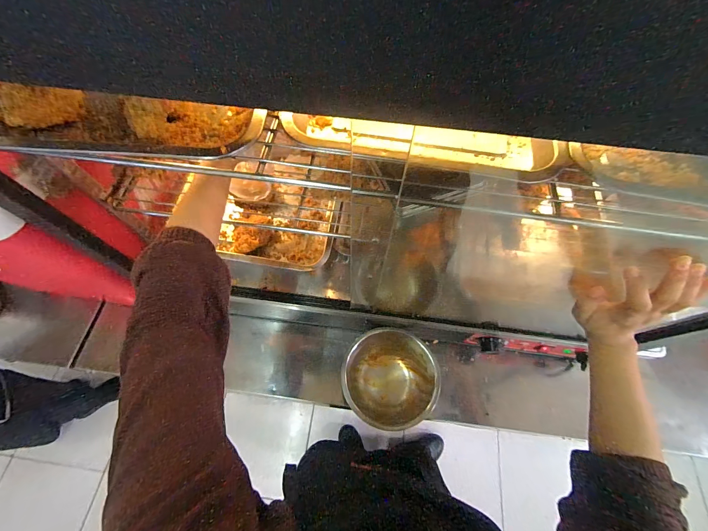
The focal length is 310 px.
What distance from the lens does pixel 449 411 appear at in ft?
2.113

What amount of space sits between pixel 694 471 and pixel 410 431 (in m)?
1.046

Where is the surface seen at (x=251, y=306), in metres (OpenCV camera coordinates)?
(-0.211, 0.084, 0.630)

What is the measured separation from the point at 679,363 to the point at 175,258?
95.6cm

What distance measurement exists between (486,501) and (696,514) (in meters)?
0.732

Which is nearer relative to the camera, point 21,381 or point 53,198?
point 53,198

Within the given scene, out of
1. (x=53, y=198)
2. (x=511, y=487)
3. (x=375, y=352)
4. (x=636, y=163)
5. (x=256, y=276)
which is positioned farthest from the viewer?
(x=511, y=487)

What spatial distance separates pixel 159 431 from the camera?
0.245 metres

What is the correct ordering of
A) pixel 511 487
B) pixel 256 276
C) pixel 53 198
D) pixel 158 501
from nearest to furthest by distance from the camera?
1. pixel 158 501
2. pixel 53 198
3. pixel 256 276
4. pixel 511 487

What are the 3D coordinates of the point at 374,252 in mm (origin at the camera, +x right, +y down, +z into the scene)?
(40, -26, 601)

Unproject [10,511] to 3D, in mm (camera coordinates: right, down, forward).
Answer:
(-1372, 982, 1220)

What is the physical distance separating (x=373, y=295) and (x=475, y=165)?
392 mm

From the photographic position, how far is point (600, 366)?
0.364 m

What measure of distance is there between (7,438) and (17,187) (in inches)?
45.14

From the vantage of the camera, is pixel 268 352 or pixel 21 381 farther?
pixel 21 381

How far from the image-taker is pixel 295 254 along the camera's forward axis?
58.5 cm

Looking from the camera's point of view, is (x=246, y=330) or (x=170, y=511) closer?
(x=170, y=511)

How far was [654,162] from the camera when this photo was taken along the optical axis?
0.277m

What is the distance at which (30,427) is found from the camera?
1008 mm

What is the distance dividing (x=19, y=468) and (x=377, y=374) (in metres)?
1.655

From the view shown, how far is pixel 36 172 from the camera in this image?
0.383 m

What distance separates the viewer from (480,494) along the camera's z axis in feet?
3.842

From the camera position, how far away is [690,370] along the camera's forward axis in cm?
62.8
